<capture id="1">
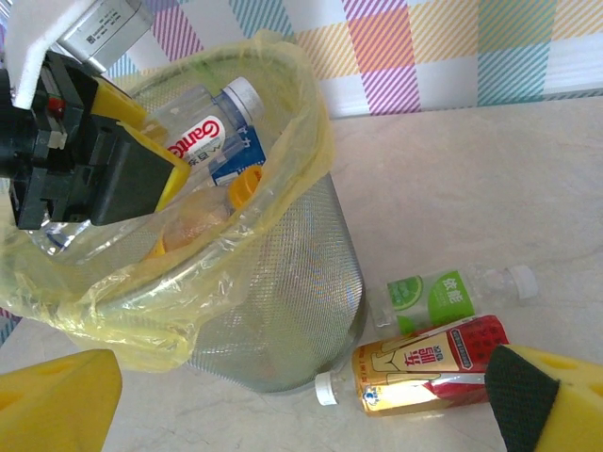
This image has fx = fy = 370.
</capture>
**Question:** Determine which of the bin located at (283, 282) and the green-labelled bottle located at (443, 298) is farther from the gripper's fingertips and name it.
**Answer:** green-labelled bottle

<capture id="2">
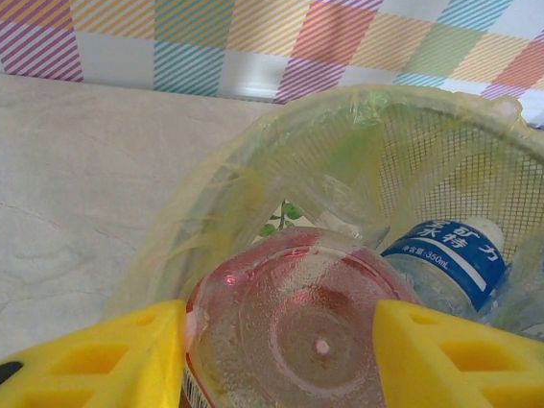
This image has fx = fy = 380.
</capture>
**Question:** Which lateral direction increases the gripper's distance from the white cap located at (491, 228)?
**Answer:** left

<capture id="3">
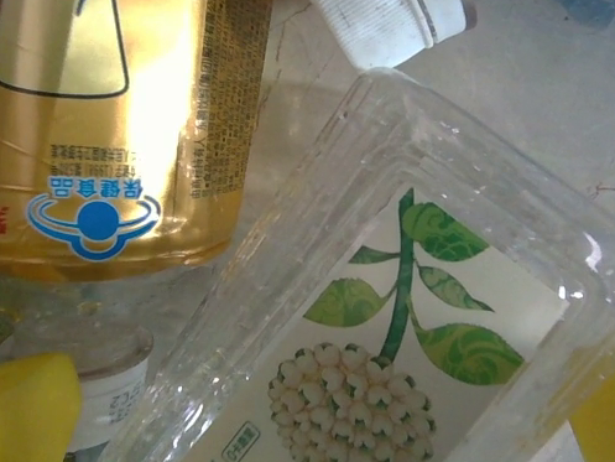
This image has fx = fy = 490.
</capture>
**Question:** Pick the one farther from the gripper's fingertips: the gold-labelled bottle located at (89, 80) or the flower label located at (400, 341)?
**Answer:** gold-labelled bottle

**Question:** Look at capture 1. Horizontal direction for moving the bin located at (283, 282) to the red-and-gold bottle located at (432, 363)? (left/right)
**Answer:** right

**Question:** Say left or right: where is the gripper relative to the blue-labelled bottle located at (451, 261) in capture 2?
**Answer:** left

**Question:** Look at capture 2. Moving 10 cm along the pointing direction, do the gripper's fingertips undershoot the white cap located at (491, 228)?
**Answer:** Yes.

